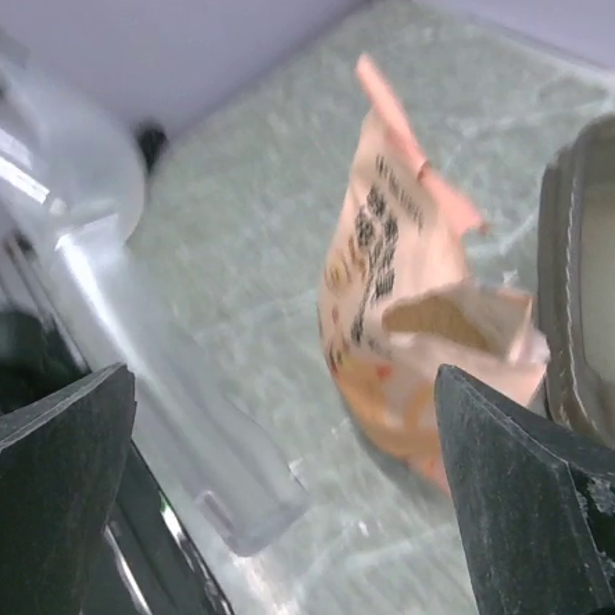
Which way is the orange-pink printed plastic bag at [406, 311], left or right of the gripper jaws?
right
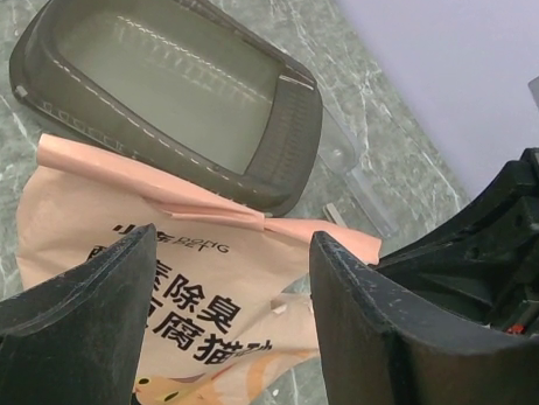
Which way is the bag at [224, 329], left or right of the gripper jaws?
left
